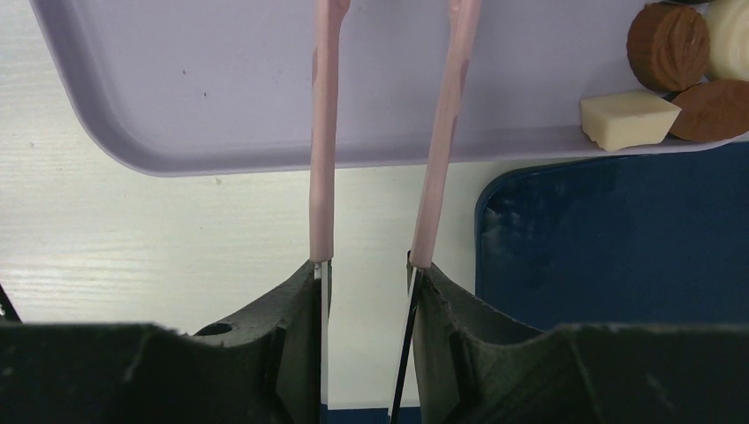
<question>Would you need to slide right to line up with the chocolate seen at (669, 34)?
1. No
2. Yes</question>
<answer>2. Yes</answer>
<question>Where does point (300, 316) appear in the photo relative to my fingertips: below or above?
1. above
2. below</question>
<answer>2. below</answer>
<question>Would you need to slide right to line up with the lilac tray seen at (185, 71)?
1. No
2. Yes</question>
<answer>1. No</answer>
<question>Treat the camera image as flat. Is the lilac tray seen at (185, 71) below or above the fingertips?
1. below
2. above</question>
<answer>2. above</answer>
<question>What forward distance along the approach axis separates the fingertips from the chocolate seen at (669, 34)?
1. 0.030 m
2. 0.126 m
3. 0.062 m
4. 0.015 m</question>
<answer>3. 0.062 m</answer>
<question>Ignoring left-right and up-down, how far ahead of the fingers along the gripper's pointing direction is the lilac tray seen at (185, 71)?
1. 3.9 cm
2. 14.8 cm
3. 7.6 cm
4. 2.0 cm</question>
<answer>3. 7.6 cm</answer>
